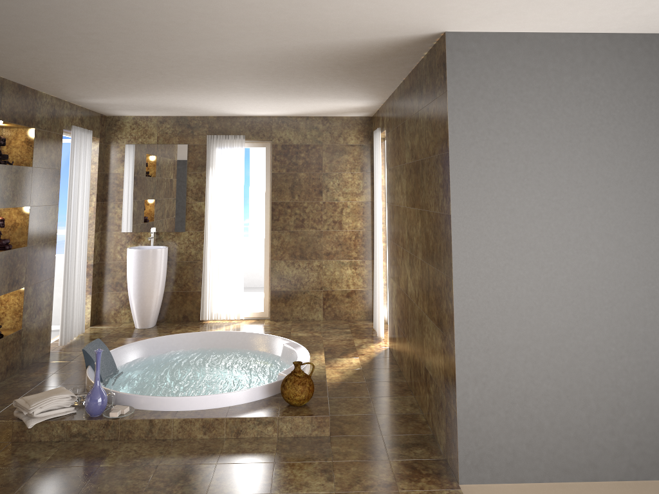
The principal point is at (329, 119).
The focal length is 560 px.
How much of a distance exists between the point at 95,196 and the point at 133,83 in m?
2.39

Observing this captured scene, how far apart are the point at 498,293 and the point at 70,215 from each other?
14.8 ft

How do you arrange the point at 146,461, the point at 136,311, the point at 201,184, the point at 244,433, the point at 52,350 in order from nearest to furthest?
1. the point at 146,461
2. the point at 244,433
3. the point at 52,350
4. the point at 136,311
5. the point at 201,184

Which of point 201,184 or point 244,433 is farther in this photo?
point 201,184

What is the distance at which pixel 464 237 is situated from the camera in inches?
124

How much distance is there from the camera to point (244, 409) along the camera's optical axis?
3.70 m

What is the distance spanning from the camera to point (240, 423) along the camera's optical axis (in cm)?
356

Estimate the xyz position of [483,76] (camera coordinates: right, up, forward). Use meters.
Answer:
(0.91, 0.25, 3.27)

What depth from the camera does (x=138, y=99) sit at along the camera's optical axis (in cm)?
572

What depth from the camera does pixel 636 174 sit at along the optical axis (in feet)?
10.6

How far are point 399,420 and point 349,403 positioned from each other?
1.50 ft

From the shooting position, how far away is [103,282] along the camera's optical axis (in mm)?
6711

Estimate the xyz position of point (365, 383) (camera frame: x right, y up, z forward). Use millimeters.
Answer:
(291, -2158, 4535)

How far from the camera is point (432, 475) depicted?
10.1 feet

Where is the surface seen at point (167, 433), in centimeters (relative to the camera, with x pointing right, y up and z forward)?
(-103, -200, 353)

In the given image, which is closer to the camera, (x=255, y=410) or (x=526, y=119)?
(x=526, y=119)

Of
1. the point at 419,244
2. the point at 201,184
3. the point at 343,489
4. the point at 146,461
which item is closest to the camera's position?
the point at 343,489

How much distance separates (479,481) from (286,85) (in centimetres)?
322

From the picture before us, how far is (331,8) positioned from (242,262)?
4684 millimetres

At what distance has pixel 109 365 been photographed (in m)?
4.57

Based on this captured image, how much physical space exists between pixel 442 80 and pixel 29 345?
4.44 metres

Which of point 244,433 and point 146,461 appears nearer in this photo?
point 146,461

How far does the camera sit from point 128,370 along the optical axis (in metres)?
4.60
